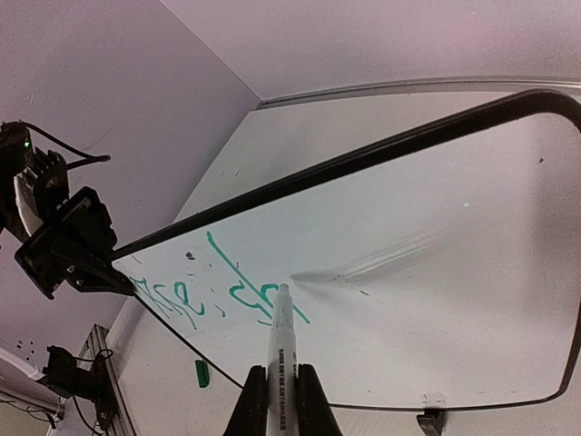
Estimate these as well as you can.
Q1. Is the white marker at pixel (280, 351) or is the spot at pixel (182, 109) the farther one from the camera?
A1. The spot at pixel (182, 109)

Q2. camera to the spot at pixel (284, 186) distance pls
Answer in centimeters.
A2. 11.6 cm

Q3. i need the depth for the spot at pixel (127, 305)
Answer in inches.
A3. 26.5 in

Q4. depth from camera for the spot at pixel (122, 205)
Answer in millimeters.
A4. 668 mm

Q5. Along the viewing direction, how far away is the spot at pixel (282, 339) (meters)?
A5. 0.104 m

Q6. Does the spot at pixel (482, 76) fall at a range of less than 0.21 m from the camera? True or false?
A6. False

